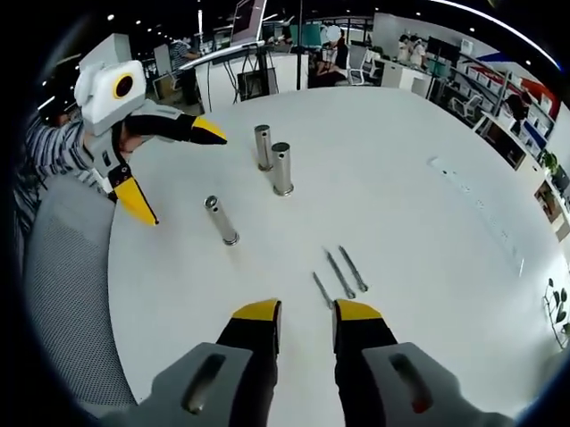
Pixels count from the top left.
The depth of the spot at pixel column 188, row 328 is 0.14 meters.
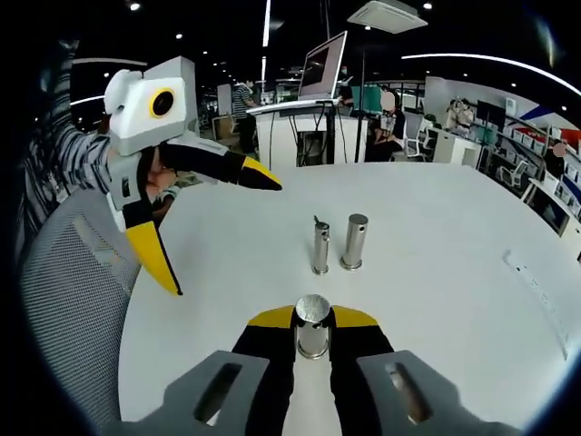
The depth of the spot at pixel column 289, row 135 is 1.84 meters.
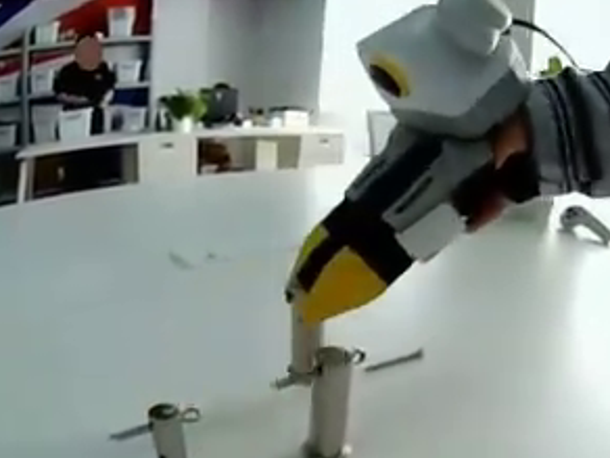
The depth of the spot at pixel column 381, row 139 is 1.77 meters.
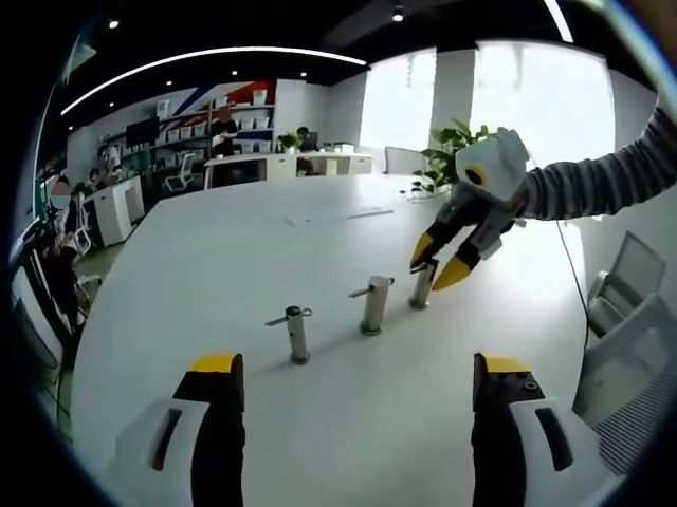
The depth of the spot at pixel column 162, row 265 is 0.29 meters.
